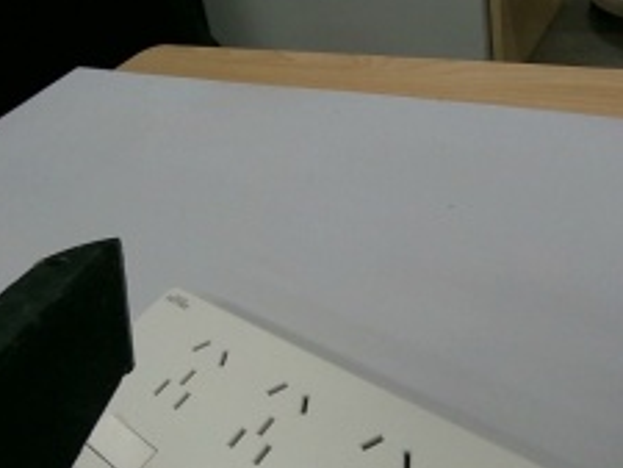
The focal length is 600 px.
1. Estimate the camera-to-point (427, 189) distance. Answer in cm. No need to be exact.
I'd estimate 34 cm.
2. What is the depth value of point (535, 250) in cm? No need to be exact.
It's roughly 28 cm from the lens.
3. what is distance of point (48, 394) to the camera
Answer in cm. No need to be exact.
7 cm.
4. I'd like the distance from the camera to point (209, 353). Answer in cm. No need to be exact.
Close to 25 cm.
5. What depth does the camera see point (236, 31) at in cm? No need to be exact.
177 cm or so.
